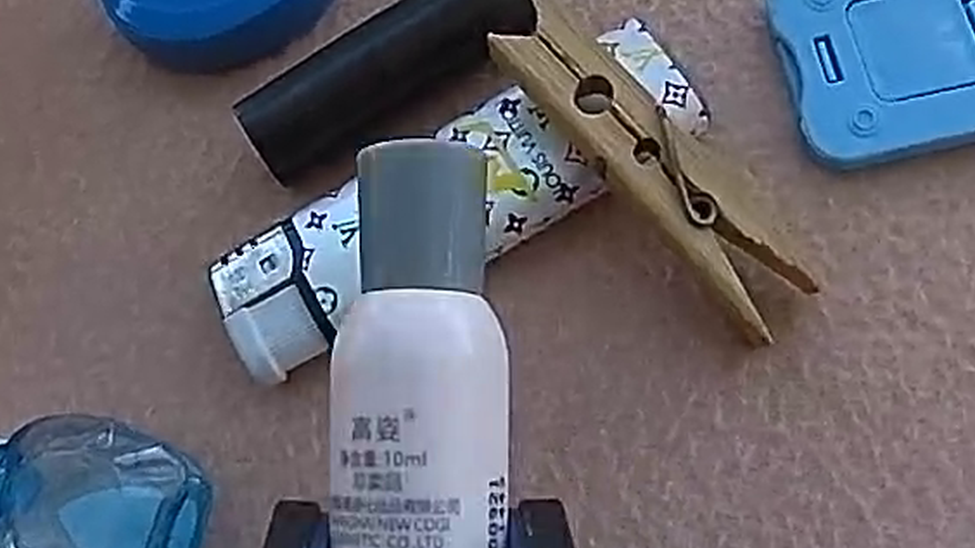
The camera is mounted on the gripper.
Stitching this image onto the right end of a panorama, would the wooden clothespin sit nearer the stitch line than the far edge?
No
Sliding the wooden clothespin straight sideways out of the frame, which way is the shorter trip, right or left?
Right
